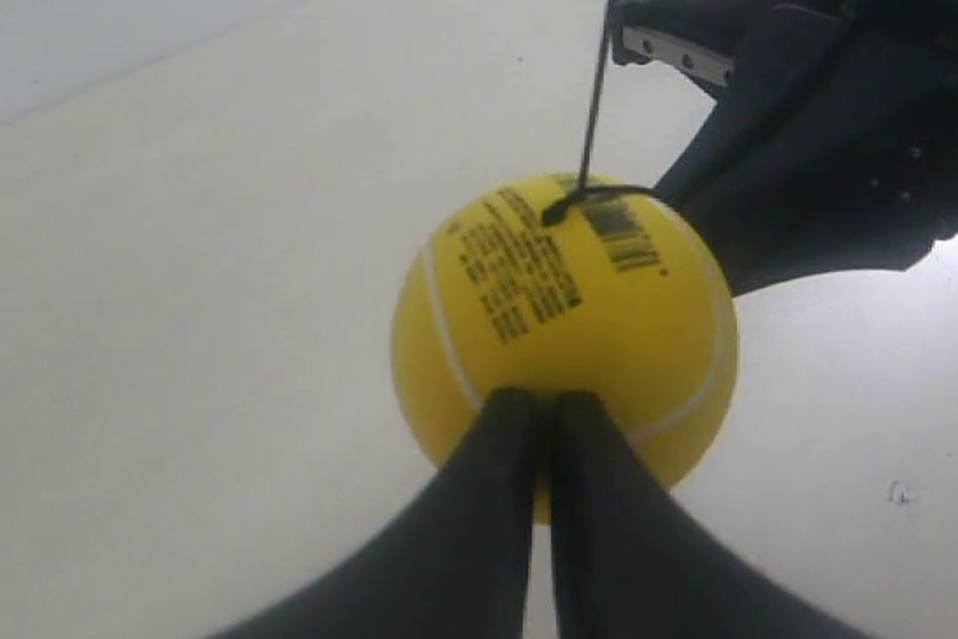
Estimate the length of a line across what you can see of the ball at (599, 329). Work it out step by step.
True span: about 5.8 cm
Opposite edges: (394, 309), (737, 343)
Apparent span = sqrt((737 - 394)^2 + (343 - 309)^2) = 345 px
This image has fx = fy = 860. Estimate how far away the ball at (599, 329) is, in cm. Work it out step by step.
Depth = focal length * true span / apparent span = 860 * 5.8 / 345 = 14.5 cm
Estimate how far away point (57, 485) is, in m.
0.309
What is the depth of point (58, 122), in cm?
50.6
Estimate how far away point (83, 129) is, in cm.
50.3
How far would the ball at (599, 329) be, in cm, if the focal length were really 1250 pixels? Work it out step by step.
Depth = focal length * true span / apparent span = 1250 * 5.8 / 345 = 21.0 cm
